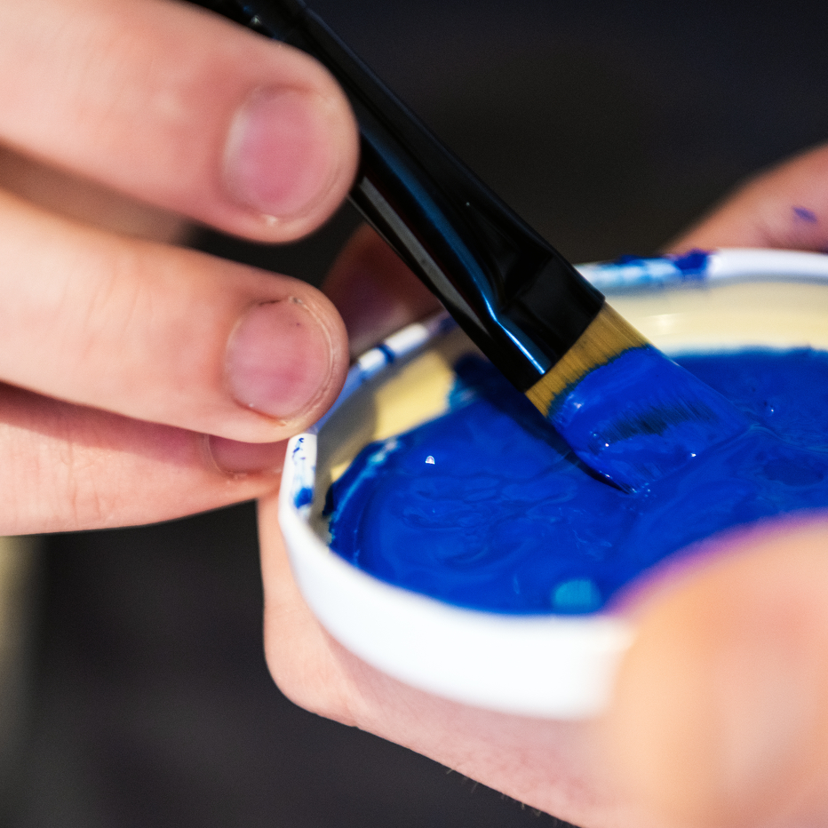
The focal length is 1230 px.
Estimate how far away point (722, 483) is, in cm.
10.0
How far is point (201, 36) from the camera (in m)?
0.095
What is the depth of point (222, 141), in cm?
9.5
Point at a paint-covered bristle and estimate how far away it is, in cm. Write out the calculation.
Position in the image: (632, 407)
Endpoints: (545, 374), (722, 441)
Apparent size = √((722 − 545)² + (441 − 374)²) = 189 px
Real size ≈ 1.6 cm
Distance from the camera = focal length × real size ÷ apparent size = 1230 × 1.6 ÷ 189 = 10.4 cm
